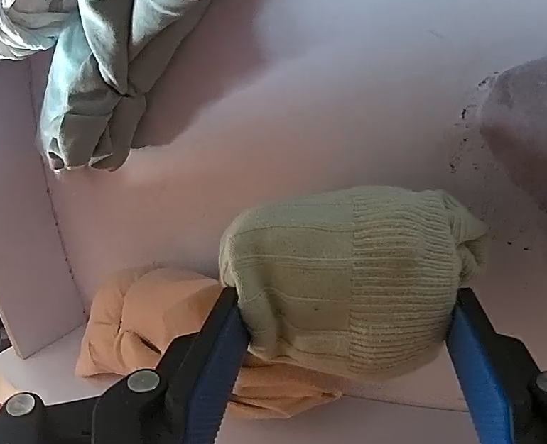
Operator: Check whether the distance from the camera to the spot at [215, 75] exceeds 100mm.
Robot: Yes
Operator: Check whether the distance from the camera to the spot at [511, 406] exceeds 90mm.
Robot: No
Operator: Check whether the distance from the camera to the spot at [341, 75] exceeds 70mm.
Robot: Yes
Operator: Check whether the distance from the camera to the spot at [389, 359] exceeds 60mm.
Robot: Yes
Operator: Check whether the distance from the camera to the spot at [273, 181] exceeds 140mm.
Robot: Yes
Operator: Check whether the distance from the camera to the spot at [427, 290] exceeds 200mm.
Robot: No
